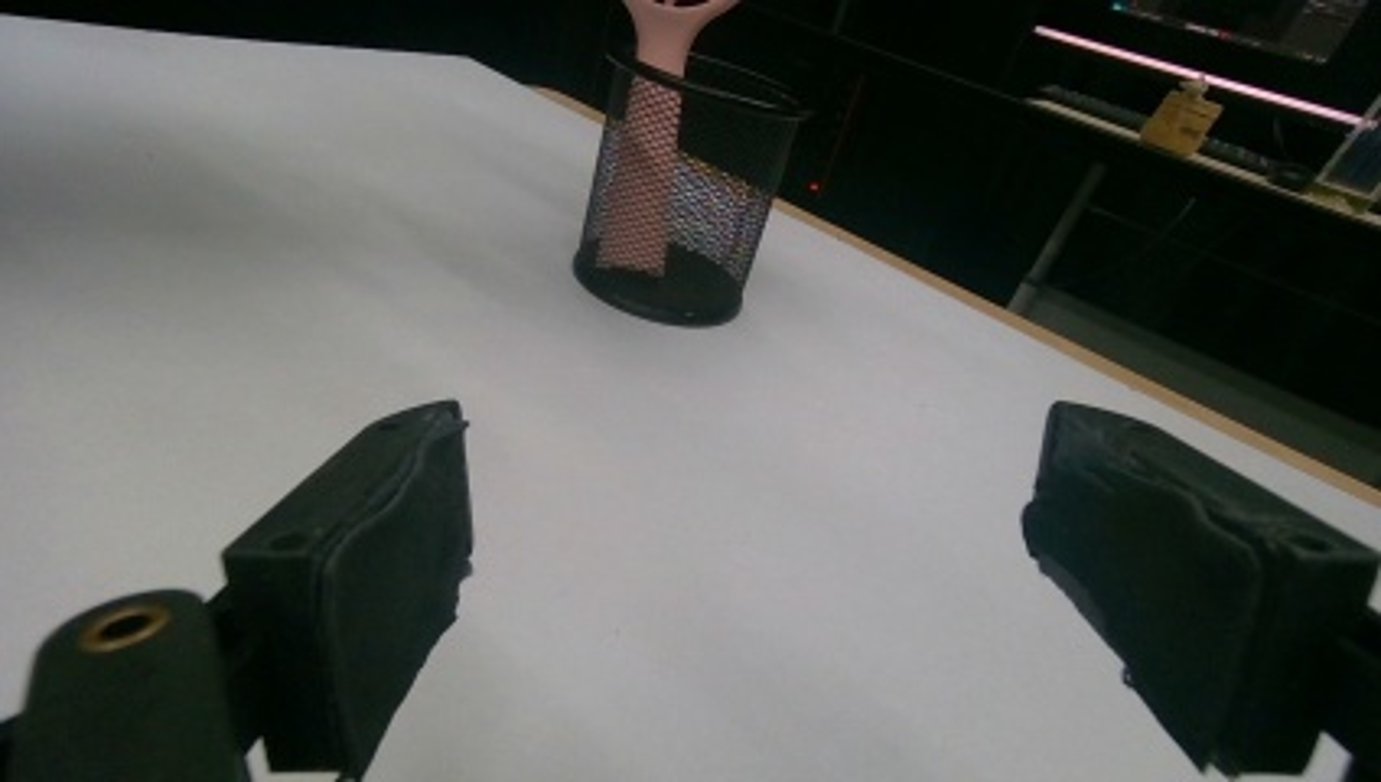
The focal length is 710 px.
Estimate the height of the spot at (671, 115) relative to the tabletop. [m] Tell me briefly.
It's 0.086 metres up.
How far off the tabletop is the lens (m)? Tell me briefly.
The camera is at 0.139 metres.
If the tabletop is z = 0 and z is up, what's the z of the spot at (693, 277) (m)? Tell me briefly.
Its height is 0.024 metres.
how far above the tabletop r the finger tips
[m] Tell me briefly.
The drop is 0.079 metres.
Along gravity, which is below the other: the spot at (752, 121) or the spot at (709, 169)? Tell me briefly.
The spot at (709, 169) is lower.
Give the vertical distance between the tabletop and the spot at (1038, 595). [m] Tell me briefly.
It's 0.000 metres up.
